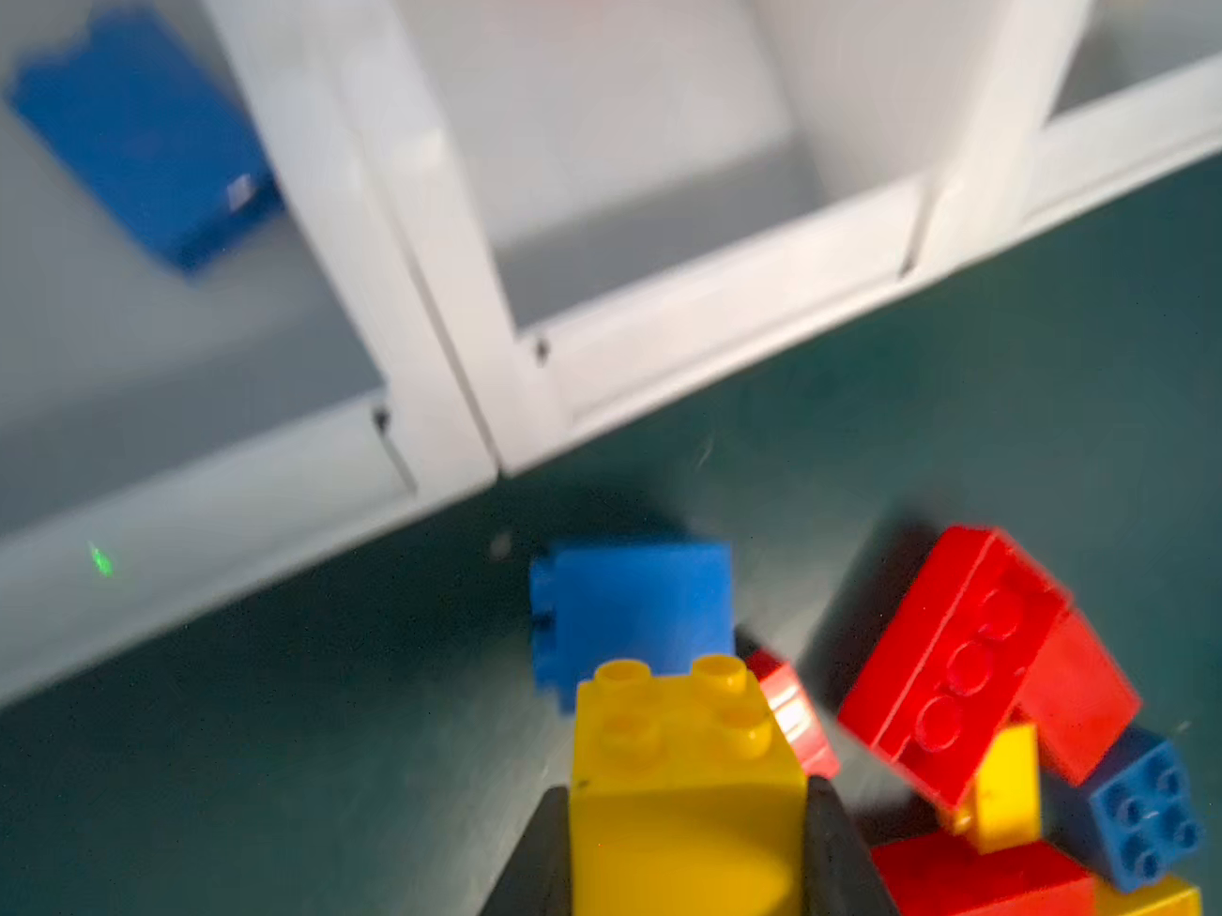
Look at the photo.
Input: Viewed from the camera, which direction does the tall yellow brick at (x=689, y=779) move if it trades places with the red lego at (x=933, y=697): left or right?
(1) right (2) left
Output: 1
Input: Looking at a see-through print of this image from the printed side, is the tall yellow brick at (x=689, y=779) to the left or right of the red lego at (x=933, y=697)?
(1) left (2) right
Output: 1
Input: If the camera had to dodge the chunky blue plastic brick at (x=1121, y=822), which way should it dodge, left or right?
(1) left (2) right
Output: 1
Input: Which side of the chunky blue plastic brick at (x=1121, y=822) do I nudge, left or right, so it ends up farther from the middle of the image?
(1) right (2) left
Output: 2
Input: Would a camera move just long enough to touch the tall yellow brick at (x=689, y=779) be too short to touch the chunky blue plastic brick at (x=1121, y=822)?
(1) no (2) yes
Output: 2
